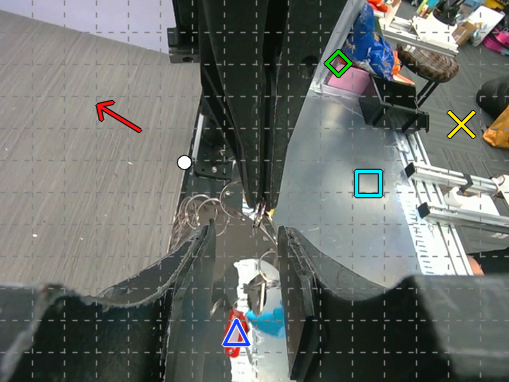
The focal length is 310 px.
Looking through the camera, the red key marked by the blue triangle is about 43.7 cm away.
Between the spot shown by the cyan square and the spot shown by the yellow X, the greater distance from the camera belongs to the spot shown by the yellow X.
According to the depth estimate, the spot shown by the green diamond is 80.2 cm from the camera.
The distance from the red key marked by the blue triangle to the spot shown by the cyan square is 43.3 cm.
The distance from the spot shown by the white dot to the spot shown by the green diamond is 49.3 cm.
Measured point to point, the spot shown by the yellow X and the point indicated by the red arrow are 292.1 cm apart.
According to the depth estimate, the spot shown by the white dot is 58.8 cm from the camera.
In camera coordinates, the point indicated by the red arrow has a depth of 61.1 cm.
